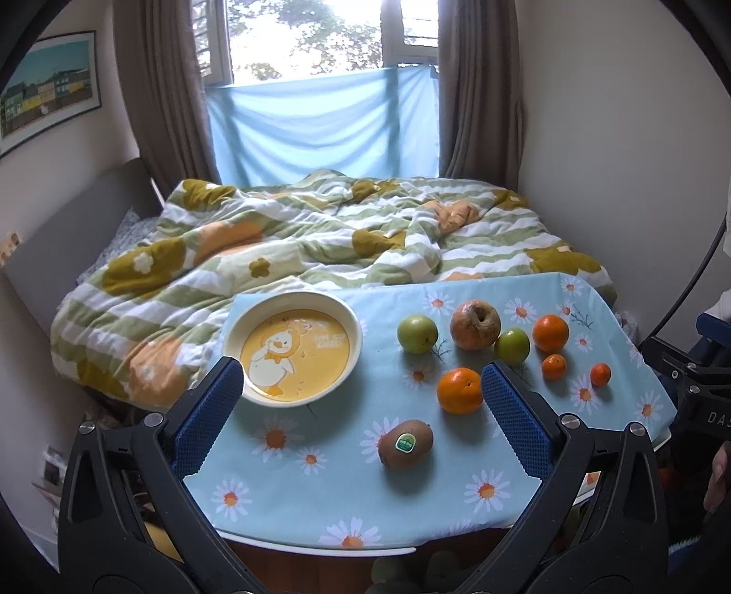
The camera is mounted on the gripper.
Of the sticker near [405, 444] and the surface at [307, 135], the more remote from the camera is the surface at [307, 135].
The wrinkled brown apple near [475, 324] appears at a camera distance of 34 cm.
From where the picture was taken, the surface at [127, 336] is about 60 cm away.
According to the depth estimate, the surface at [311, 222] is 100 cm from the camera.
